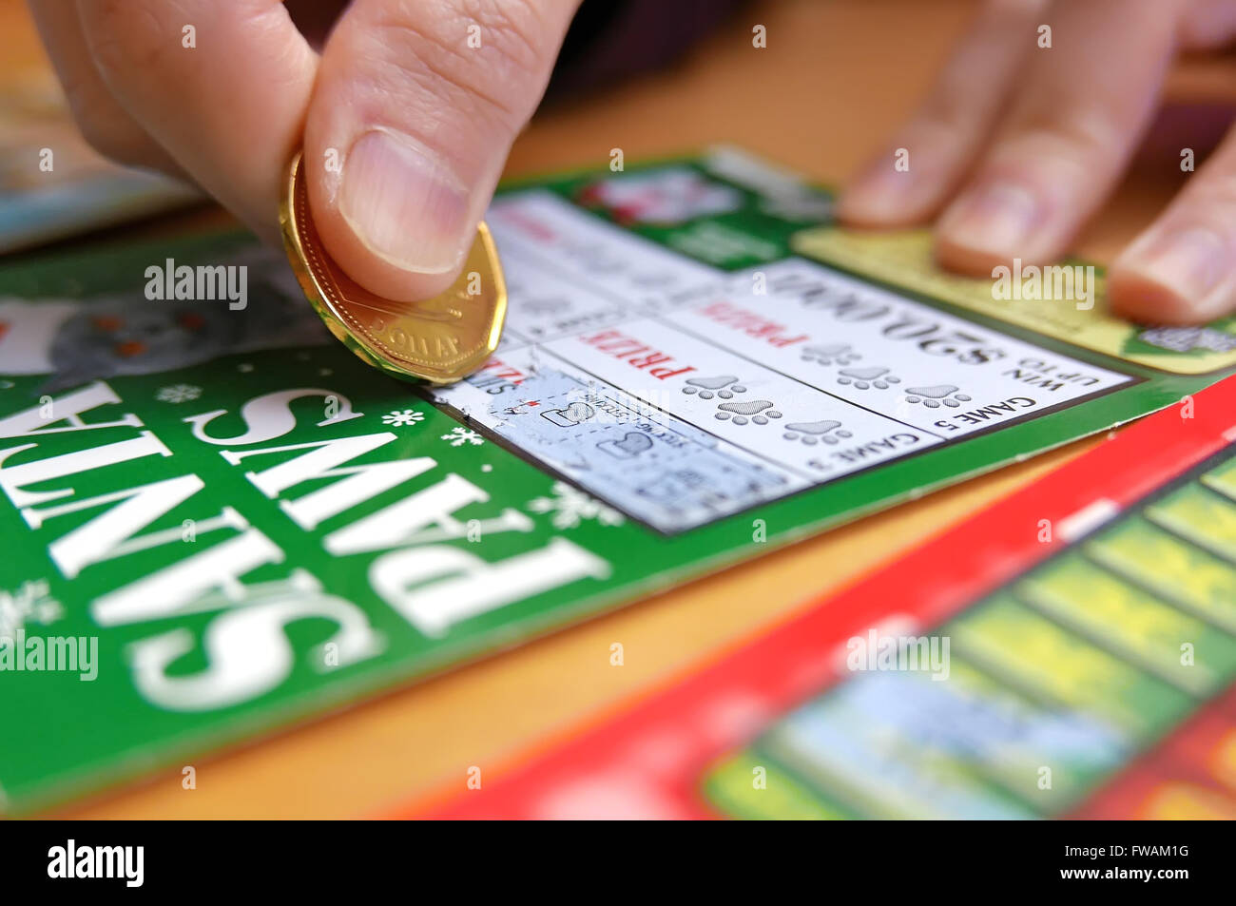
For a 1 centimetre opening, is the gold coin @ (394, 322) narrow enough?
No
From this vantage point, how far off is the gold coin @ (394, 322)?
7 inches
